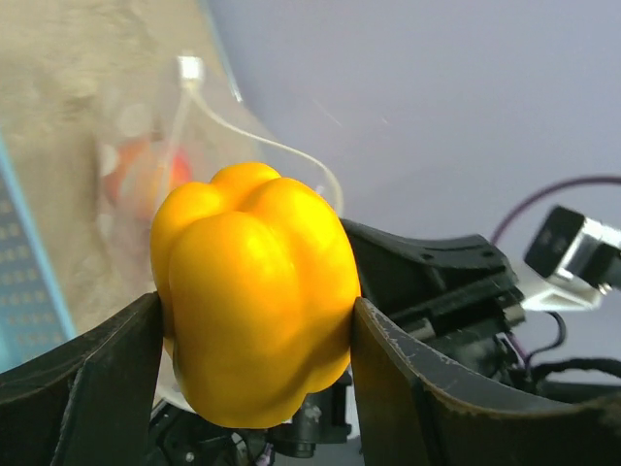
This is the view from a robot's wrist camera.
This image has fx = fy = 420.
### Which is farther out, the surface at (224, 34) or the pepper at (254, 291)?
As for the surface at (224, 34) and the pepper at (254, 291), the farther away is the surface at (224, 34).

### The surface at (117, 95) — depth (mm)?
Along the camera's viewing axis, the surface at (117, 95) is 402 mm out.

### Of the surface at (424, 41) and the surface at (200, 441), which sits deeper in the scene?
Of the surface at (424, 41) and the surface at (200, 441), the one with the larger depth is the surface at (424, 41).

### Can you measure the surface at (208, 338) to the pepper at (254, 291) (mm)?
In the real scene, the surface at (208, 338) and the pepper at (254, 291) are separated by 21 mm, point to point.

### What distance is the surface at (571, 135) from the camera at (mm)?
The scene depth at the surface at (571, 135) is 491 mm.

